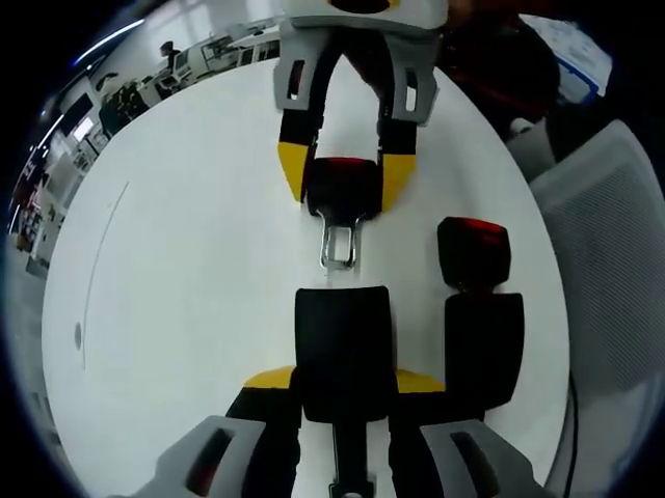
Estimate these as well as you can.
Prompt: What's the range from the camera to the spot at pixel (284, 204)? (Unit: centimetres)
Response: 16.9 centimetres

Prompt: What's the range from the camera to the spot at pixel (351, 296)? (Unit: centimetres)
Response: 10.6 centimetres

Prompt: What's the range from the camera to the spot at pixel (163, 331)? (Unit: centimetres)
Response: 13.3 centimetres

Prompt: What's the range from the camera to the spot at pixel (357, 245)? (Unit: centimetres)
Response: 15.5 centimetres

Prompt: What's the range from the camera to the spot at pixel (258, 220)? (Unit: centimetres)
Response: 16.5 centimetres

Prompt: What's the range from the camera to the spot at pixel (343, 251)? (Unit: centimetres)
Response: 15.3 centimetres

